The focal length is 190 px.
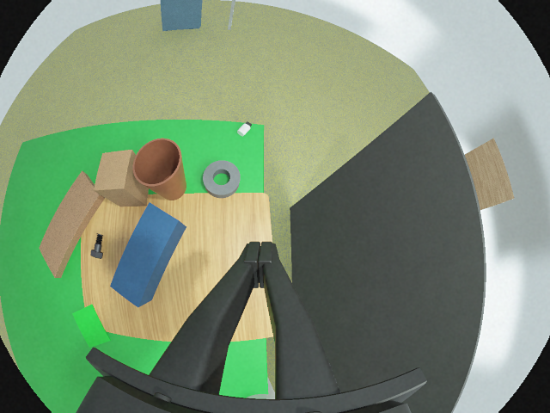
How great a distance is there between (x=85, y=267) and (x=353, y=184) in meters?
0.74

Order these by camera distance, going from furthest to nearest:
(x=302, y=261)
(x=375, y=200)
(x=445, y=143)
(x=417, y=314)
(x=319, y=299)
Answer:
(x=302, y=261) → (x=319, y=299) → (x=375, y=200) → (x=417, y=314) → (x=445, y=143)

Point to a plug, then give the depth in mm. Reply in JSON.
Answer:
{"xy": [244, 128], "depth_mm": 376}

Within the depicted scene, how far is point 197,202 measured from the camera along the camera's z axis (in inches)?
12.73

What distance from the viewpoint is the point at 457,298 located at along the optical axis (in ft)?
0.65

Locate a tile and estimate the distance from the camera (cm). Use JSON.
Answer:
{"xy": [97, 323], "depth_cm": 20.0}

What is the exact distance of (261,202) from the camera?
0.35 meters

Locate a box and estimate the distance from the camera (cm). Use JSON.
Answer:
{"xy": [119, 180], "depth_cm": 20.8}

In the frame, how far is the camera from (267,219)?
0.35 meters

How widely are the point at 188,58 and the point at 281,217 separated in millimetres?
1798

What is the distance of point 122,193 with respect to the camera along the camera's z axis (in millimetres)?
221

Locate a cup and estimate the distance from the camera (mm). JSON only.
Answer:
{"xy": [160, 168], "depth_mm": 284}

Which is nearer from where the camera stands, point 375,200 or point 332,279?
point 375,200

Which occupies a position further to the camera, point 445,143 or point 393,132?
point 393,132

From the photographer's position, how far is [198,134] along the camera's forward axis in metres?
0.36

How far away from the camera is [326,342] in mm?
605

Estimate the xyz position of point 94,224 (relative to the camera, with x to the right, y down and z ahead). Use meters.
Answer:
(-0.358, 0.037, 0.253)

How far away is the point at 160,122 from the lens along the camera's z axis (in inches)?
13.58

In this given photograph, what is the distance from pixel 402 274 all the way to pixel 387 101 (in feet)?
8.28

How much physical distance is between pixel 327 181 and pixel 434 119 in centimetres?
48.7

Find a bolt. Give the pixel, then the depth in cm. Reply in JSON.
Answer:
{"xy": [97, 247], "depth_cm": 23.1}

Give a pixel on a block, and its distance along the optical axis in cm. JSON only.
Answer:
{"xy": [147, 255], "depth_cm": 22.5}

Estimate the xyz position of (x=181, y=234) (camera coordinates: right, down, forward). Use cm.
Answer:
(-16.0, 4.8, 29.6)
